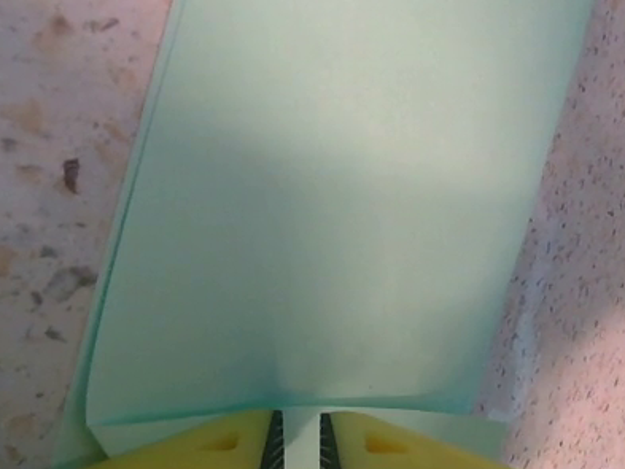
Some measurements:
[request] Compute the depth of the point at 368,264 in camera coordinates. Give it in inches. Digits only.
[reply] 4.2
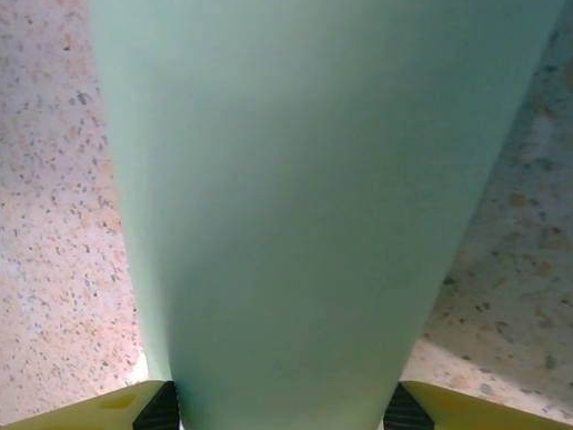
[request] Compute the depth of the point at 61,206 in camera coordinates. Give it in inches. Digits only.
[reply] 6.9
